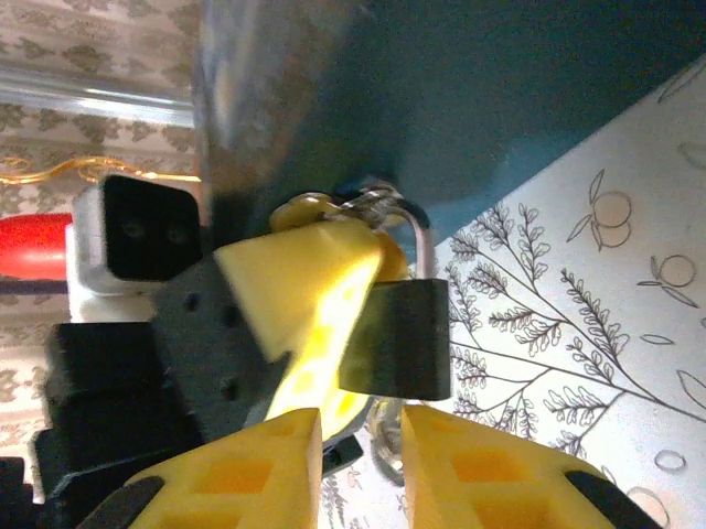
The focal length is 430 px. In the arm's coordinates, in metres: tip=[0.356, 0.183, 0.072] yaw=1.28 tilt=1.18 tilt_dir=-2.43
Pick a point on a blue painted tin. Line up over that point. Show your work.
Blue painted tin: pixel (496, 88)
Spot straight below the gripper: (551, 396)
Error right in the picture ≈ 0.026 m (as if seen from straight overhead; perspective puts the point's pixel left of the landing spot)
Error up in the picture ≈ 0.068 m
Picture right, in the arm's axes = (cos(yaw), sin(yaw)) = (cos(1.28), sin(1.28)) = (0.287, 0.958)
Picture up, in the arm's axes = (-sin(yaw), cos(yaw)) = (-0.958, 0.287)
Move = error right × picture right + error up × picture up = 0.026 × (0.287, 0.958) + 0.068 × (-0.958, 0.287) = (-0.058, 0.044) m
Goal = tip + move = (0.356, 0.183) + (-0.058, 0.044) = (0.298, 0.227) m
Length of the move = √((-0.058)² + 0.044²) = 0.073 m
Lined up already (within 0.02 m)? 0.073 ≥ 0.02, so no
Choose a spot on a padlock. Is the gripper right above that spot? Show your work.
Padlock: pixel (396, 336)
Spot straight below the gripper: (551, 396)
Error right in the picture ≈ -0.004 m
Error up in the picture ≈ 0.018 m
Picture right, in the arm's axes = (cos(yaw), sin(yaw)) = (cos(1.28), sin(1.28)) = (0.287, 0.958)
Picture up, in the arm's axes = (-sin(yaw), cos(yaw)) = (-0.958, 0.287)
Move = error right × picture right + error up × picture up = -0.004 × (0.287, 0.958) + 0.018 × (-0.958, 0.287) = (-0.018, 0.001) m
Goal = tip + move = (0.356, 0.183) + (-0.018, 0.001) = (0.338, 0.184) m
Length of the move = √((-0.018)² + 0.001²) = 0.018 m
Lined up (within 0.02 m)? 0.018 < 0.02, so yes
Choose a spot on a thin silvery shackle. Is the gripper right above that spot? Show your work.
Thin silvery shackle: pixel (420, 245)
Spot straight below the gripper: (551, 396)
Error right in the picture ≈ 0.000 m
Error up in the picture ≈ 0.041 m
Picture right, in the arm's axes = (cos(yaw), sin(yaw)) = (cos(1.28), sin(1.28)) = (0.287, 0.958)
Picture up, in the arm's axes = (-sin(yaw), cos(yaw)) = (-0.958, 0.287)
Move = error right × picture right + error up × picture up = 0.000 × (0.287, 0.958) + 0.041 × (-0.958, 0.287) = (-0.039, 0.012) m
Goal = tip + move = (0.356, 0.183) + (-0.039, 0.012) = (0.317, 0.195) m
Length of the move = √((-0.039)² + 0.012²) = 0.041 m
Lined up (within 0.02 m)? 0.041 ≥ 0.02, so no
